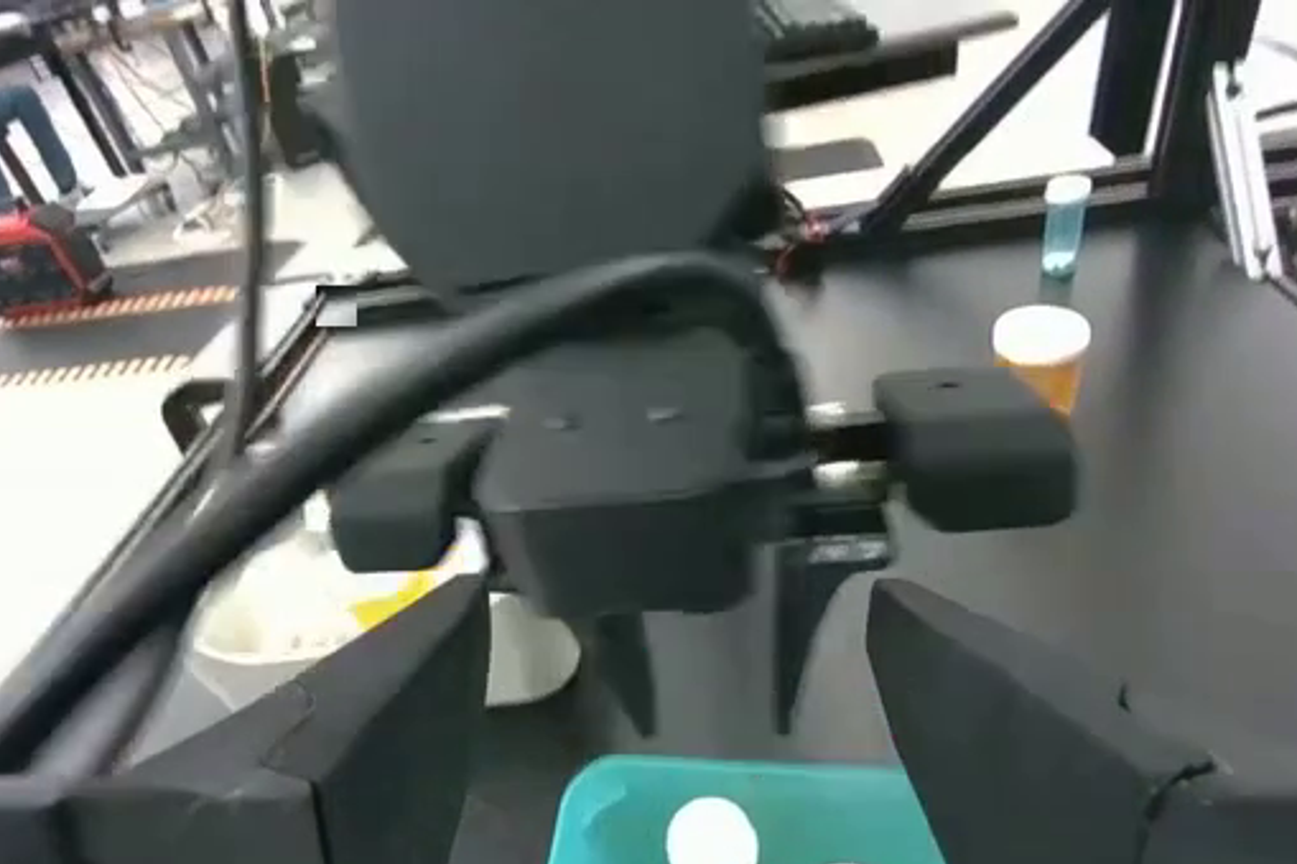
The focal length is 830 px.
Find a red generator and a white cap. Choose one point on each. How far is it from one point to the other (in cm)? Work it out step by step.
Red generator: pixel (21, 251), depth ≈ 311.3 cm
White cap: pixel (712, 842), depth ≈ 26.4 cm
Offset in the image plane ≈ 245.8 cm
Depth offset = 311.3 - 26.4 = 284.9 cm
Distance = √(offset in the image plane² + depth offset²) = √(245.8² + 284.9²) = 376.3 cm
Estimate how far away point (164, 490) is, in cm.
58.5
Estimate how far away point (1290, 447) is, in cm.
42.7
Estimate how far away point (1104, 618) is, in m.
0.37
